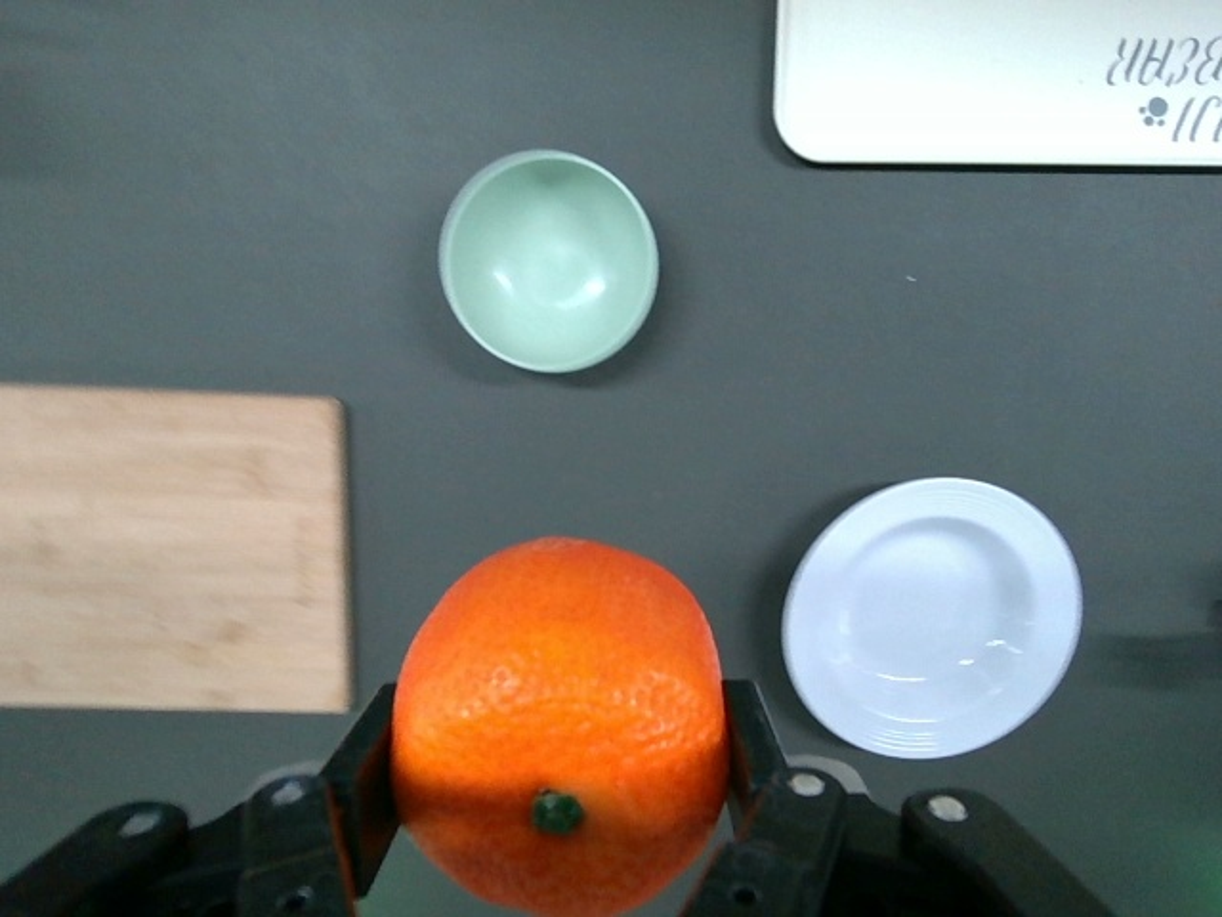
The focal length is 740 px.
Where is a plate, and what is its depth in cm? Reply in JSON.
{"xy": [930, 614], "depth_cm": 57.0}
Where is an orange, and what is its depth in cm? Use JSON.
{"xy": [562, 725], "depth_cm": 11.9}
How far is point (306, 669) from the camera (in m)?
0.56
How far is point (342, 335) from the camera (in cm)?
52.4
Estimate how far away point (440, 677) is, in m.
0.12
